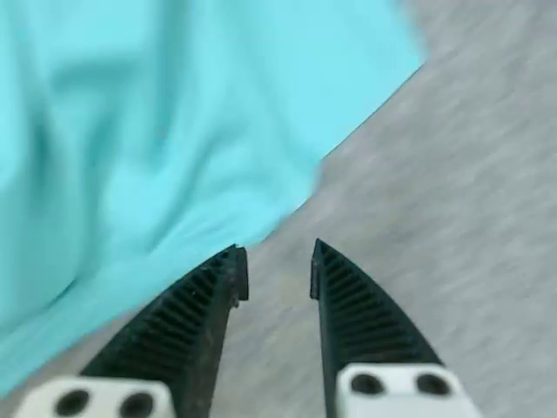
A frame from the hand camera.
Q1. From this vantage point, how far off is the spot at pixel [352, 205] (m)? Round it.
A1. 0.22

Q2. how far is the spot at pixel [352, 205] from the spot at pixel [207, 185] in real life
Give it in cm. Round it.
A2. 8

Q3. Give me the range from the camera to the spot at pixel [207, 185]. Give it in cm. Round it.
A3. 19

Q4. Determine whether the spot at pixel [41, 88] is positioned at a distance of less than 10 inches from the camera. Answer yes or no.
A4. yes

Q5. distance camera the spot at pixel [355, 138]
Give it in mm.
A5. 199

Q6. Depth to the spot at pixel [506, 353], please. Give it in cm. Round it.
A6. 31

